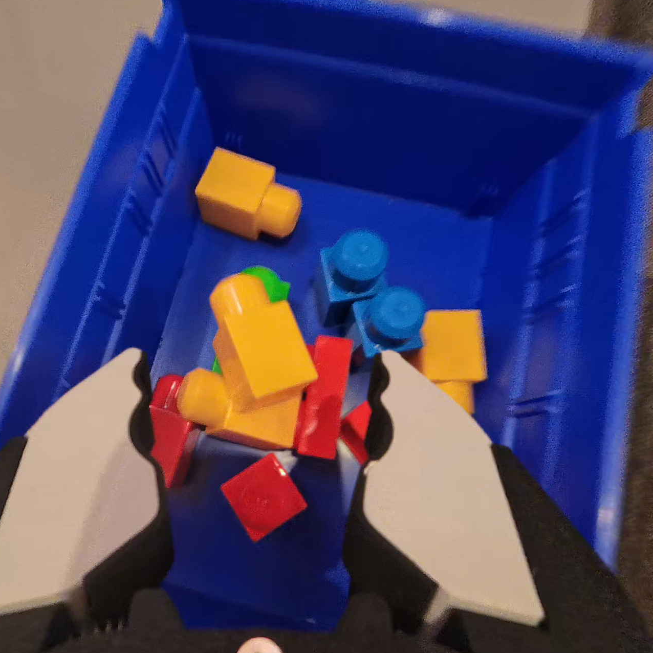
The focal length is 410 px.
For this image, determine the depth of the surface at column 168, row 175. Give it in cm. Maybe 22.2 cm.
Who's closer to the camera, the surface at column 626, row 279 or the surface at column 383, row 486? The surface at column 383, row 486 is the nearer one.
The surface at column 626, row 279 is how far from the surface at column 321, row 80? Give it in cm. approx 16.5 cm
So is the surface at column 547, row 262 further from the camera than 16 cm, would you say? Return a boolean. True
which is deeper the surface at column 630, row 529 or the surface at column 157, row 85 The surface at column 630, row 529, I'd say.
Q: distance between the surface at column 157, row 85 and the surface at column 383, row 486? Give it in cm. ~20.7 cm
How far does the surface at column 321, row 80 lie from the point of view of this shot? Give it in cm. 23.0 cm.
